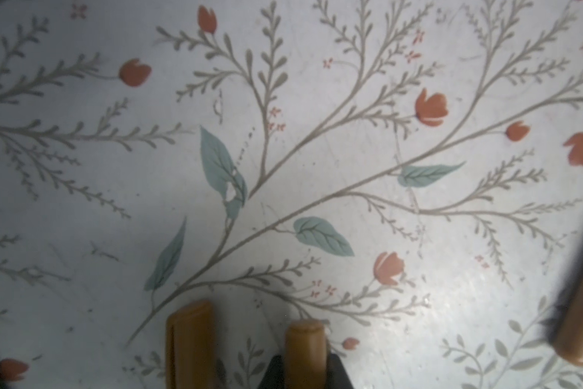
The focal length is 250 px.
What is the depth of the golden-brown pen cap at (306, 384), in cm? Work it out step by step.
True size ≈ 1.3 cm
Opposite edges: (285, 384), (325, 385)
Apparent size = sqrt((325 - 285)^2 + (385 - 384)^2) = 40 px
Distance from the camera = focal length * true size / apparent size = 250 * 1.3 / 40 = 8.1 cm
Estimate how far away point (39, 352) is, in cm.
9.2
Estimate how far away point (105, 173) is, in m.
0.084
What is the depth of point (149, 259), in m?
0.089
